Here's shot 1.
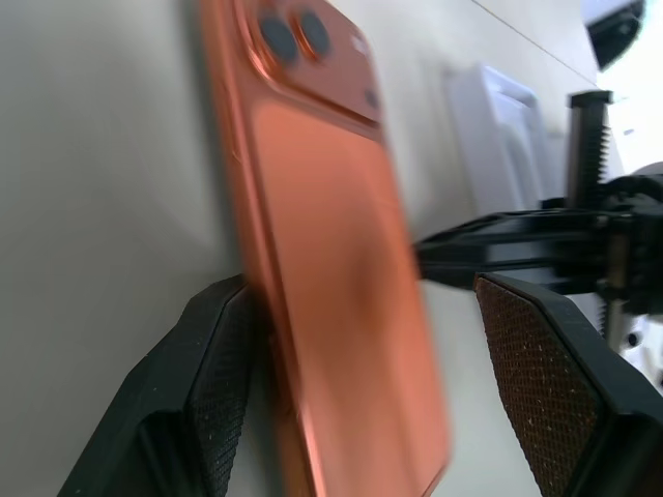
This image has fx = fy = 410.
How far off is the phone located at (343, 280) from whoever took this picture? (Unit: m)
0.107 m.
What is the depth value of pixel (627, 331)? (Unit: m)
0.148 m.
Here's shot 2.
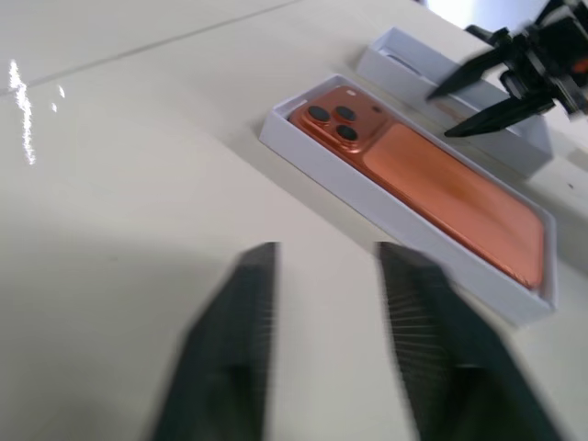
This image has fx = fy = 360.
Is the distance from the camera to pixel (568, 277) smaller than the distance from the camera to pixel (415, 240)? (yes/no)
No.
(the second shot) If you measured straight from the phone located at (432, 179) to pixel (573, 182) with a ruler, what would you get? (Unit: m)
0.233 m.
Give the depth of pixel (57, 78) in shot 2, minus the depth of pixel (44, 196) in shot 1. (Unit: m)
0.101 m.
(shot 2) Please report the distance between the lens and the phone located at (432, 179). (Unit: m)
0.208 m.
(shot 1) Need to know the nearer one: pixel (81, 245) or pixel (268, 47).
Pixel (81, 245).
